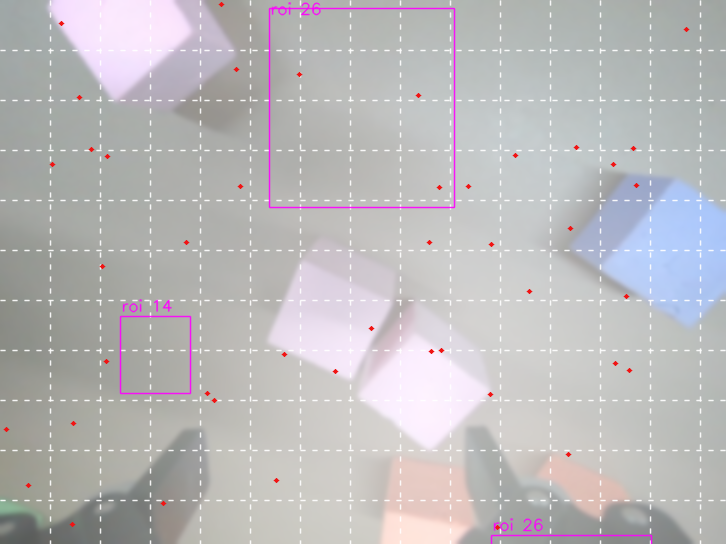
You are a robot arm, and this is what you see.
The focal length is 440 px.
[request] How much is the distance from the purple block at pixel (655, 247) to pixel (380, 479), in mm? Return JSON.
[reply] {"estimate_mm": 272}
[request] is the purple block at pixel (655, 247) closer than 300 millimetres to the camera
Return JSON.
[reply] {"estimate": true}
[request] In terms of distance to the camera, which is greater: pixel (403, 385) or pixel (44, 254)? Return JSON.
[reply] {"estimate": "pixel (44, 254)"}
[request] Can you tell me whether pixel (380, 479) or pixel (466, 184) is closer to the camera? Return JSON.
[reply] {"estimate": "pixel (466, 184)"}
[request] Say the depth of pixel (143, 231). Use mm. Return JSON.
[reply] {"estimate_mm": 333}
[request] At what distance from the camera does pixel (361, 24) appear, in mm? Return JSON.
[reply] {"estimate_mm": 274}
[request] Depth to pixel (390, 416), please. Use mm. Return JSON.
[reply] {"estimate_mm": 281}
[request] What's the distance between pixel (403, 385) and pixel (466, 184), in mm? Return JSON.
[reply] {"estimate_mm": 138}
